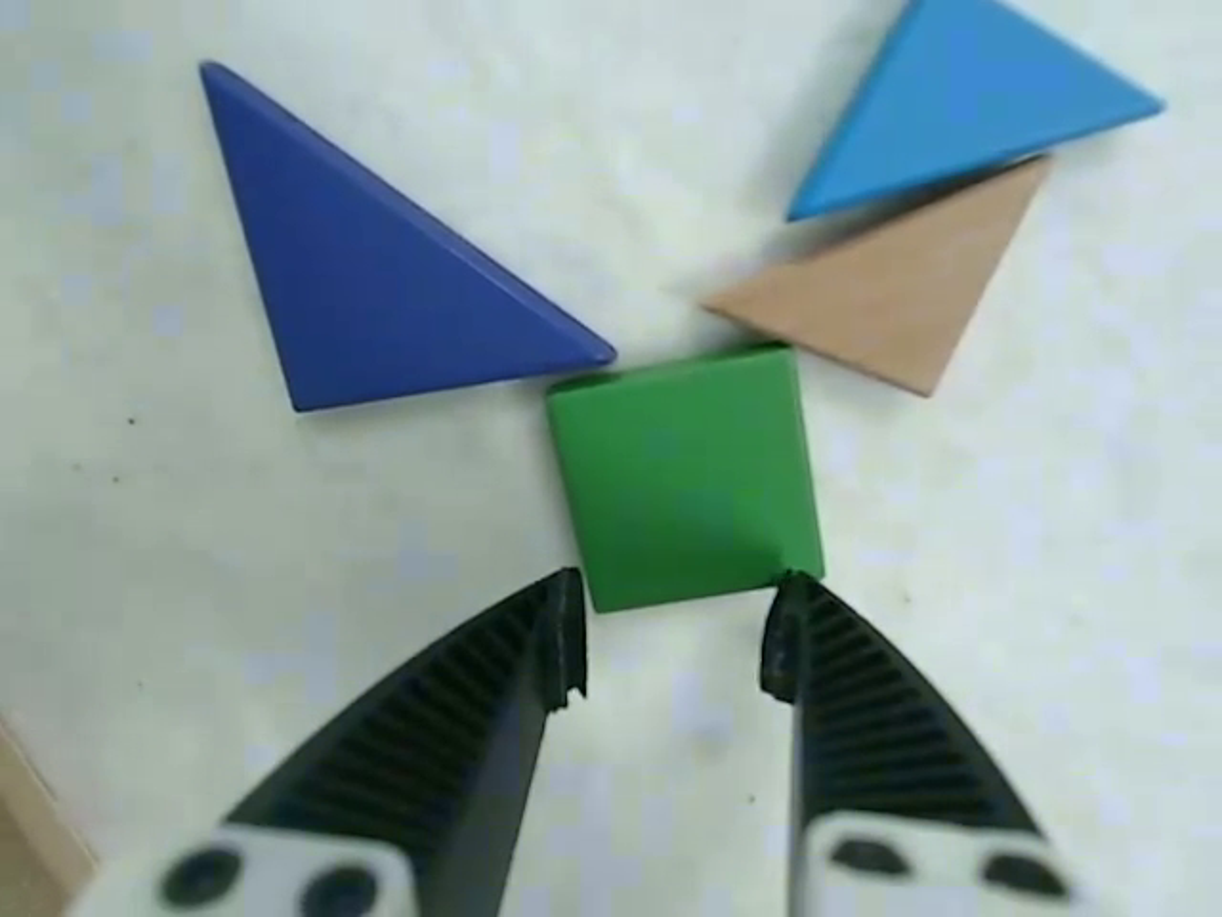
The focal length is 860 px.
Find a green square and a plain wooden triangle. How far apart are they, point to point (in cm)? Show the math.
Green square: at (684, 474), depth ≈ 12.3 cm
Plain wooden triangle: at (890, 287), depth ≈ 11.3 cm
Gap across the image ≈ 3.6 cm
Depth gap = 12.3 - 11.3 = 1.0 cm
Total distance = √(gap across the image² + depth gap²) = √(3.6² + 1.0²) = 3.7 cm
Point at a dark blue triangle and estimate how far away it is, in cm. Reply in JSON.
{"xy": [373, 258], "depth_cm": 11.6}
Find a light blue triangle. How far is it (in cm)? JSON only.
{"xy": [967, 96], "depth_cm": 10.4}
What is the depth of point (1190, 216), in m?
0.115
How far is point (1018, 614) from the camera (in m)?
0.134
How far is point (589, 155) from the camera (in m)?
0.118
